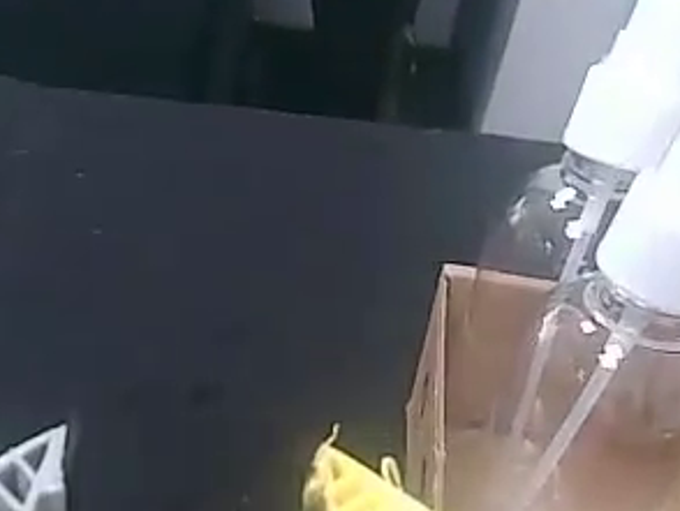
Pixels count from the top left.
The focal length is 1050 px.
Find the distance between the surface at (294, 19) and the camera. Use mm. About 846 millimetres.
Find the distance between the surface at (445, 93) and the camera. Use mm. About 1704 millimetres.
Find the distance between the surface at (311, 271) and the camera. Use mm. About 356 millimetres.
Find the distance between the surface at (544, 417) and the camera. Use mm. About 228 millimetres.
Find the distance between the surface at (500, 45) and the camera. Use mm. About 1658 millimetres.
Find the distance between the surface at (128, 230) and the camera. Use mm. About 356 millimetres.
